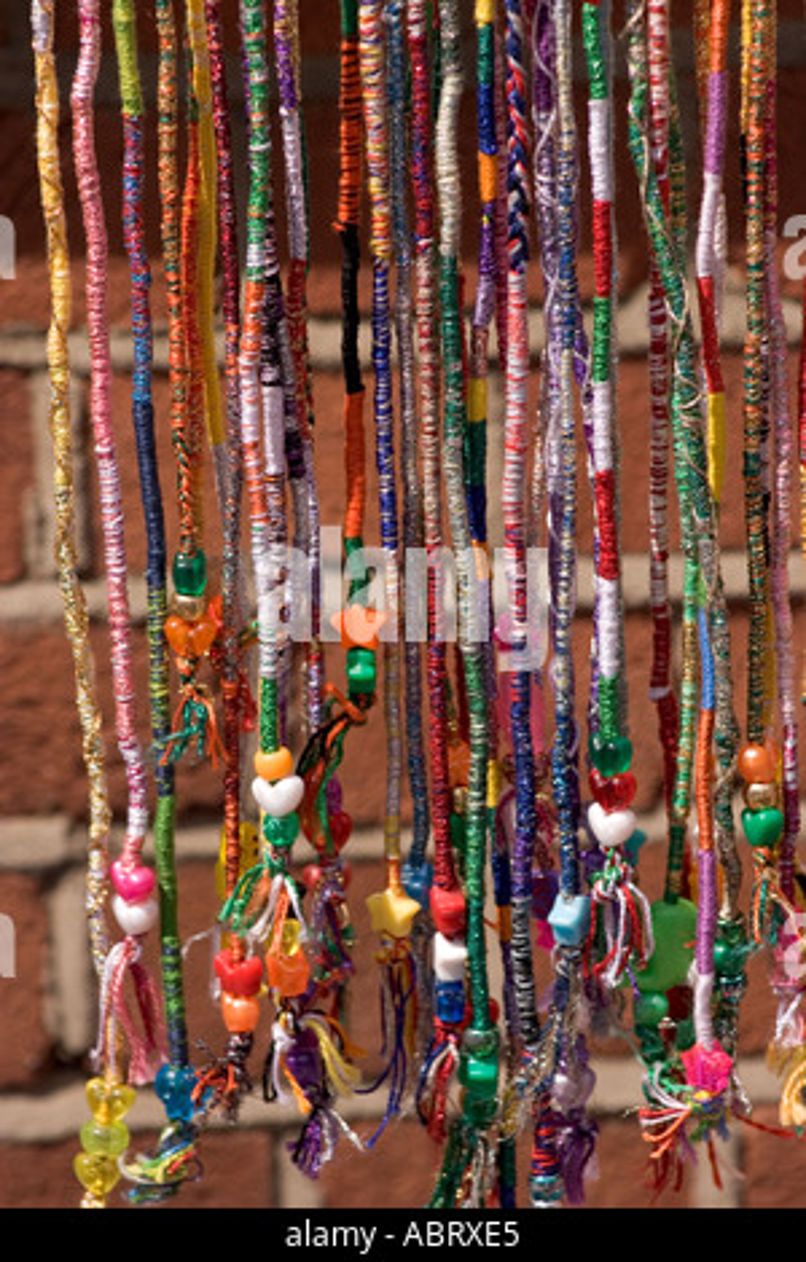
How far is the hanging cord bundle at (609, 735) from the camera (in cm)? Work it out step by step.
Endpoints: (609, 0), (615, 991)
Physical span ≈ 24.6 cm
Span in the image = √((615 - 609)² + (991 - 0)²) = 991 px
Focal length ≈ 4170 px
Depth = focal length × physical span / span in the image = 4170 × 24.6 / 991 = 103.5 cm
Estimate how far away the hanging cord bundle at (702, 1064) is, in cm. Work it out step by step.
Endpoints: (665, 0), (680, 1157)
Physical span ≈ 28.7 cm
Span in the image = √((680 - 665)² + (1157 - 0)²) = 1157 px
Depth = focal length × physical span / span in the image = 4170 × 28.7 / 1157 = 103.4 cm
